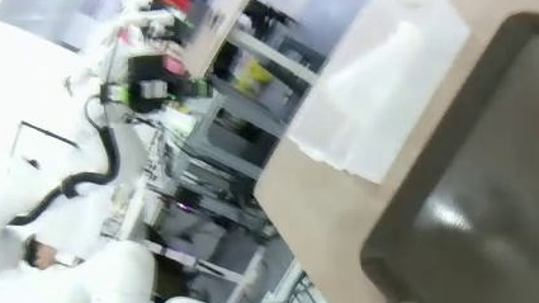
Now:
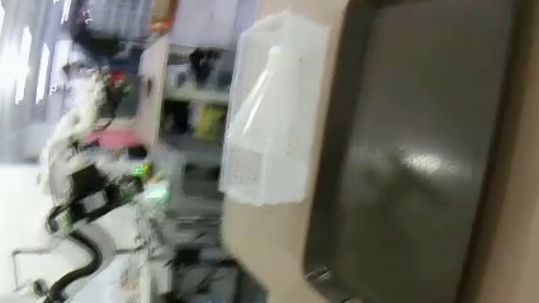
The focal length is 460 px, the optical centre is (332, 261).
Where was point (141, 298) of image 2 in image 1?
[125, 219]
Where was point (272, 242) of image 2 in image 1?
[320, 214]
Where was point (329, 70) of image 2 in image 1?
[458, 70]
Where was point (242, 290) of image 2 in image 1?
[222, 253]
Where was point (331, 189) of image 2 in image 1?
[423, 184]
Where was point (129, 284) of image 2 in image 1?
[118, 201]
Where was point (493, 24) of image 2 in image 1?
out of view
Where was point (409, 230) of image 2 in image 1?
[506, 254]
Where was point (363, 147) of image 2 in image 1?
[477, 157]
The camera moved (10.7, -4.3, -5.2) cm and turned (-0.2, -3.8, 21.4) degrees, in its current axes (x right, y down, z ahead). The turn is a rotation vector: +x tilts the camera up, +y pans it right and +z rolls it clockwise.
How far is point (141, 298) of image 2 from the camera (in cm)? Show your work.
Match in image 1: (125, 219)
Lens distortion: too large to triangulate
Depth by eye ≈ 256.3 cm
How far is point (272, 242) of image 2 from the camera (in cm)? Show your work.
Match in image 1: (320, 214)
Lens distortion: small
Without the rotation = (320, 214) rotated by (0.2, 3.8, -21.4) degrees = (333, 214)
Parallax in x = 333 - 272 = 61 px
Pixels from centre = 333 - 332 = 1 px
Depth = (focal length · move right - pixels from centre · move ahead) / parallax = (460 · 10.7 - 1 · (-5.2)) / 61 = (4922 - (-5.2)) / 61 = 4927.2 / 61 = 80.8 cm
